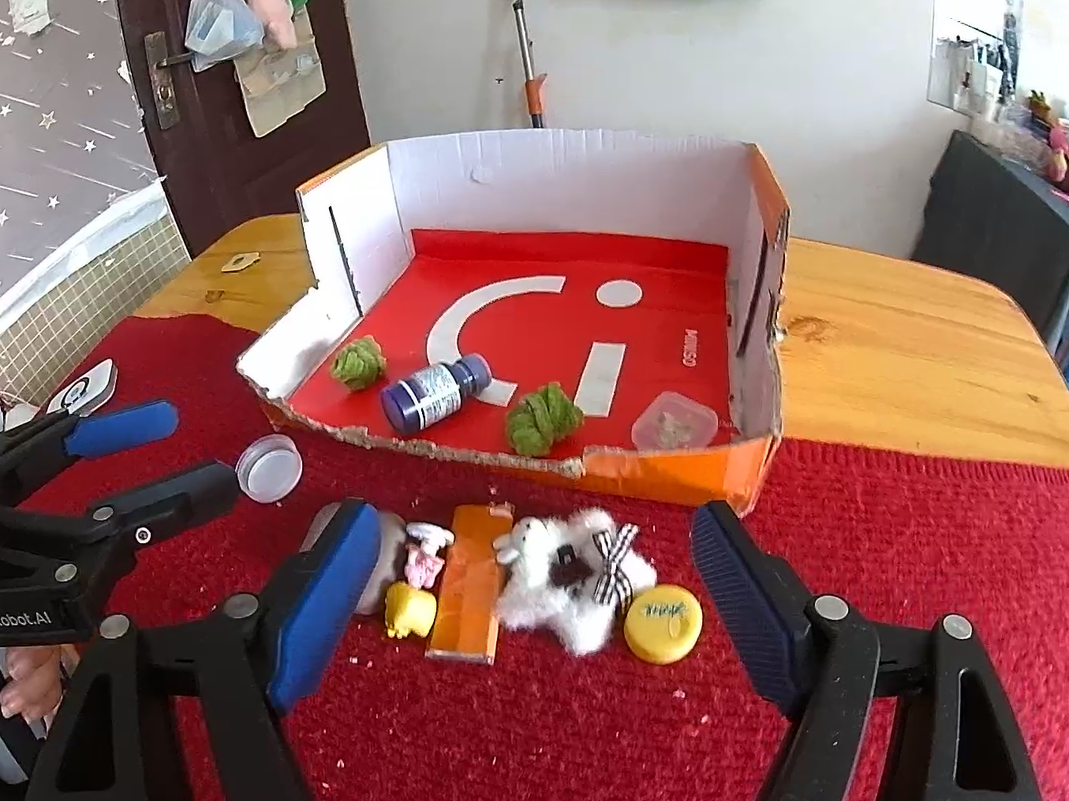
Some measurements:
[request] What's the grasp width for the glossy purple plastic bottle in centimetres? No need to be exact.
[reply] ~3 cm
[request] What does the glossy purple plastic bottle measure lengthwise in centimetres? No need to be exact.
[reply] ~6 cm
[request] Tell me the distance from the viewpoint to the fluffy white plush toy. I need it in centimetres. No need to be exact.
[reply] ~18 cm
[request] Find the distance between the glossy purple plastic bottle and the camera. I need it in centimetres. No need to be exact.
[reply] ~26 cm
[request] depth of the box
I need it in centimetres. No need to be exact.
[reply] ~37 cm
